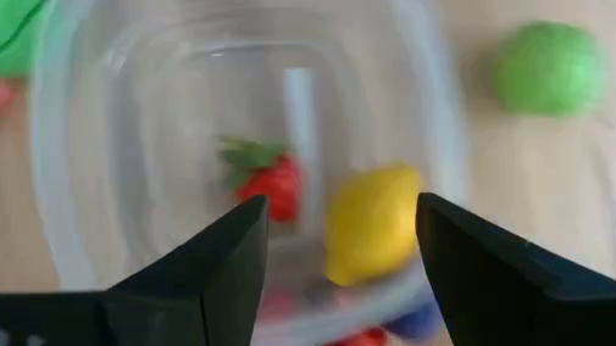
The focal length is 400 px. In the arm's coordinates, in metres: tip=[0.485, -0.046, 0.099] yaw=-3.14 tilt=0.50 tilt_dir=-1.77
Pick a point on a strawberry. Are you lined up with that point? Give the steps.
Strawberry: at (267, 185)
Spot straight below the gripper: (309, 203)
Offset right in the picture ≈ -0.022 m
Offset up in the picture ≈ 0.009 m
Picture right, in the arm's axes = (cos(yaw), sin(yaw)) = (cos(-3.14), sin(-3.14)) = (-1.000, -0.002)
Picture up, in the arm's axes = (-sin(yaw), cos(yaw)) = (0.002, -1.000)
Move = offset right × picture right + offset up × picture up = -0.022 × (-1.000, -0.002) + 0.009 × (0.002, -1.000) = (0.022, -0.009) m
Goal = tip + move = (0.485, -0.046) + (0.022, -0.009) = (0.507, -0.055) m
Distance to move = √(0.022² + (-0.009)²) = 0.024 m
Lined up (within 0.02 m)? 0.024 ≥ 0.02, so no
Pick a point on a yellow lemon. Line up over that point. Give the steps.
Yellow lemon: at (370, 221)
Spot straight below the gripper: (309, 203)
Offset right in the picture ≈ 0.022 m
Offset up in the picture ≈ -0.006 m
Picture right, in the arm's axes = (cos(yaw), sin(yaw)) = (cos(-3.14), sin(-3.14)) = (-1.000, -0.002)
Picture up, in the arm's axes = (-sin(yaw), cos(yaw)) = (0.002, -1.000)
Move = offset right × picture right + offset up × picture up = 0.022 × (-1.000, -0.002) + (-0.006) × (0.002, -1.000) = (-0.022, 0.006) m
Goal = tip + move = (0.485, -0.046) + (-0.022, 0.006) = (0.463, -0.040) m
Distance to move = √((-0.022)² + 0.006²) = 0.023 m
Lined up before moving (within 0.02 m)? 0.023 ≥ 0.02, so no
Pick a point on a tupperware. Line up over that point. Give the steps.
Tupperware: at (242, 130)
Spot straight below the gripper: (309, 203)
Offset right in the picture ≈ -0.036 m
Offset up in the picture ≈ 0.038 m
Picture right, in the arm's axes = (cos(yaw), sin(yaw)) = (cos(-3.14), sin(-3.14)) = (-1.000, -0.002)
Picture up, in the arm's axes = (-sin(yaw), cos(yaw)) = (0.002, -1.000)
Move = offset right × picture right + offset up × picture up = -0.036 × (-1.000, -0.002) + 0.038 × (0.002, -1.000) = (0.036, -0.038) m
Goal = tip + move = (0.485, -0.046) + (0.036, -0.038) = (0.521, -0.084) m
Distance to move = √(0.036² + (-0.038)²) = 0.052 m
Lined up before moving (within 0.02 m)? 0.052 ≥ 0.02, so no
